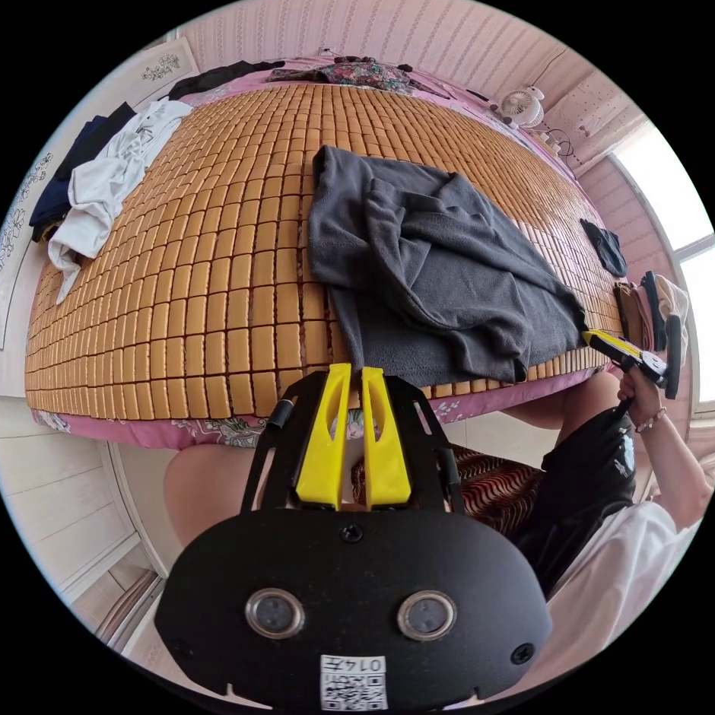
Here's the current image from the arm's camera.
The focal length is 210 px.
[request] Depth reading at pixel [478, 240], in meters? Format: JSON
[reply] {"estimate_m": 0.205}
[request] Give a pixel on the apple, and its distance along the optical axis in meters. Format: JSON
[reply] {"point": null, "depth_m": null}
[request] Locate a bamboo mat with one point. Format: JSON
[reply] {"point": [205, 282]}
